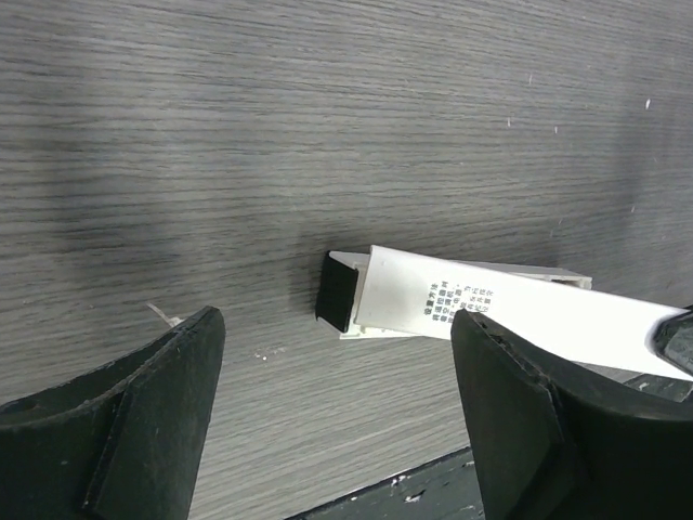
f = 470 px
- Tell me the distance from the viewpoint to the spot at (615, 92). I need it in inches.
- 9.8 inches from the camera.
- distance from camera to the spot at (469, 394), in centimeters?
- Looks like 13.2 centimeters.
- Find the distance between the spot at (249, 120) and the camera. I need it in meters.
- Around 0.158 meters.
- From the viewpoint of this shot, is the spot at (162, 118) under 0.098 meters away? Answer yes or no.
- no
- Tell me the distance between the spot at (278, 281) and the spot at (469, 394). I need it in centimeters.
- Approximately 8.2 centimeters.
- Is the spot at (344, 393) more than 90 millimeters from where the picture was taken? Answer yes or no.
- yes
